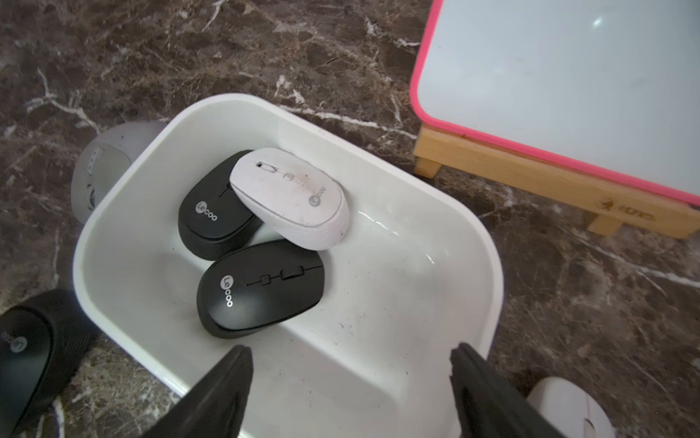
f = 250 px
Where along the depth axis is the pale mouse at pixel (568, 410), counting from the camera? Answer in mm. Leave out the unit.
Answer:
162
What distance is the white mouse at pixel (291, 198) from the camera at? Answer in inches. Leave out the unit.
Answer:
7.1
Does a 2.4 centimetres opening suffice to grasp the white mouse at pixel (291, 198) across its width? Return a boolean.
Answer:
false
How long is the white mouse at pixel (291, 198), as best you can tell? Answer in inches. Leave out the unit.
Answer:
3.9
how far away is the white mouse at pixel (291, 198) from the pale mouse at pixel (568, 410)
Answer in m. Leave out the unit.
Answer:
0.231
